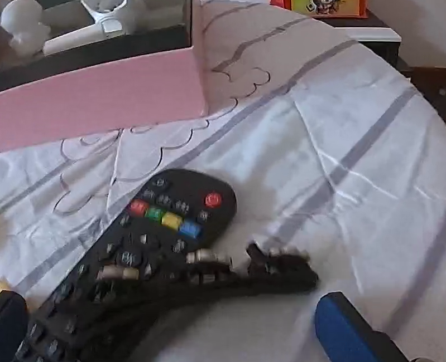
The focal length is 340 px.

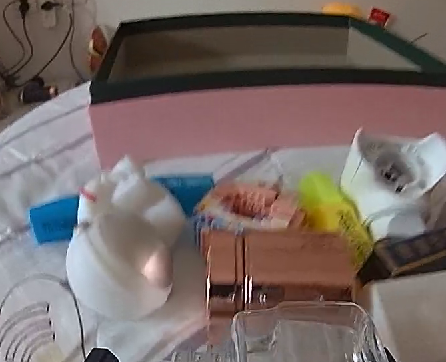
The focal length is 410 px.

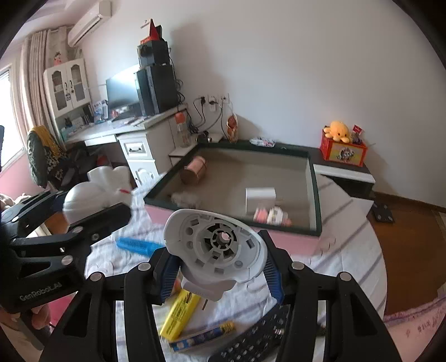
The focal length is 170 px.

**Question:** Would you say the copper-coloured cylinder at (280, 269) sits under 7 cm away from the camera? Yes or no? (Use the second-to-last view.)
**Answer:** no

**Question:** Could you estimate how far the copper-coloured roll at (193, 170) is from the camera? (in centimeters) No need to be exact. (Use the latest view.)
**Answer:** 35

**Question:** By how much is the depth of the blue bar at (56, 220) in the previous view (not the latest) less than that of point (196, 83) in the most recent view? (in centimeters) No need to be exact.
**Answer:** 96

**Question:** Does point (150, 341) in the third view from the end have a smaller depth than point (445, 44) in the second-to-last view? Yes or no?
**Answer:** yes

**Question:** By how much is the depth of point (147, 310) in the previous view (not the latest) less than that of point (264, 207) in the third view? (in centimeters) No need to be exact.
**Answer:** 12

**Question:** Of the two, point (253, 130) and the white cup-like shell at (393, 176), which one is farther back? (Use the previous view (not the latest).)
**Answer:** point (253, 130)

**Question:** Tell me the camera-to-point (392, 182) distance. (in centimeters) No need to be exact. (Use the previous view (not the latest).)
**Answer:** 20

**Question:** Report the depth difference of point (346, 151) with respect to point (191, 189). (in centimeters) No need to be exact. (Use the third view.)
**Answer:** 54

